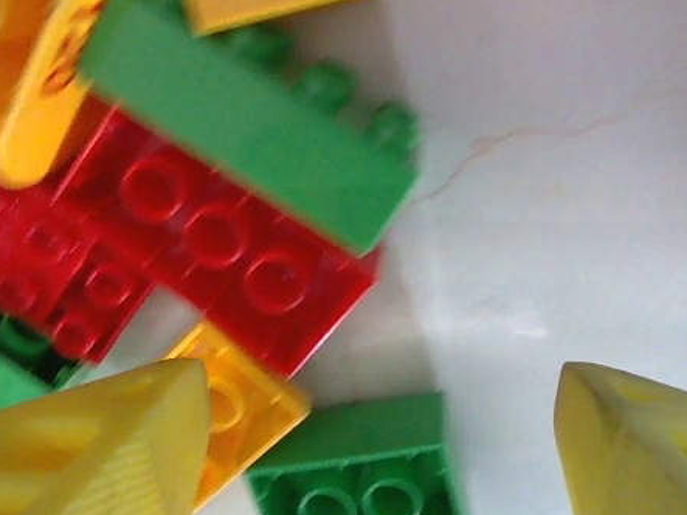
- In the gripper frame, what is the left/right and up/down move toward the small green brick?
- left by 6mm; down by 56mm
- Along the approach vector, what's the offset from the TCP to the small green brick?
- about 27mm
